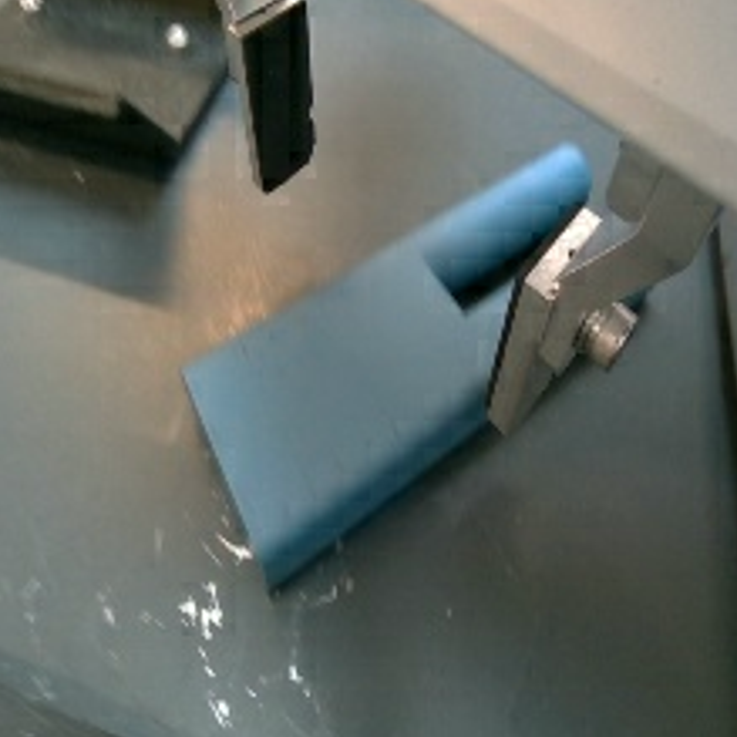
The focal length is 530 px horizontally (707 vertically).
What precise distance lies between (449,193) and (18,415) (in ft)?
0.525

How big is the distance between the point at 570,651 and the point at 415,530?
0.044m

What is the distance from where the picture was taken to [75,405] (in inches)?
6.21

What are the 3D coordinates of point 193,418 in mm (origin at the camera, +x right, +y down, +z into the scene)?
(-53, 11, 157)

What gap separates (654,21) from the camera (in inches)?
2.39

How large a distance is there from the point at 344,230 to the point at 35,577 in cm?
12.7

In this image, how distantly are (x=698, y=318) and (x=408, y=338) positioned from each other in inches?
4.29

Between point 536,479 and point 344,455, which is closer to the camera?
point 344,455

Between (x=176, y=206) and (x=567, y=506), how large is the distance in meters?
0.158

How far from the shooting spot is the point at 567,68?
69 mm

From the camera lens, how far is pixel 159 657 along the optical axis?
0.126 m

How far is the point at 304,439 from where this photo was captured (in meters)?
0.133

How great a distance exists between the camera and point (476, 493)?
5.91 inches

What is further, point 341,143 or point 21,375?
point 341,143

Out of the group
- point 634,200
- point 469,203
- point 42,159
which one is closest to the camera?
point 634,200

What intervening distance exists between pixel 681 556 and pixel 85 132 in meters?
0.236

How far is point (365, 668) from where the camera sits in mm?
128

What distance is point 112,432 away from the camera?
0.505ft

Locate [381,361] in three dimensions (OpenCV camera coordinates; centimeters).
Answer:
(0.4, -0.1, 14.6)

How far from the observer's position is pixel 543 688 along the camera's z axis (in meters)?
0.127

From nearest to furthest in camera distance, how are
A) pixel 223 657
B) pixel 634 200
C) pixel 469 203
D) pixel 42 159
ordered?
pixel 634 200 < pixel 223 657 < pixel 469 203 < pixel 42 159

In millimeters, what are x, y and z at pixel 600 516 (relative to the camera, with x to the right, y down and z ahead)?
(65, 31, 148)

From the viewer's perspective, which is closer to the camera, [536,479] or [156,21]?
[536,479]
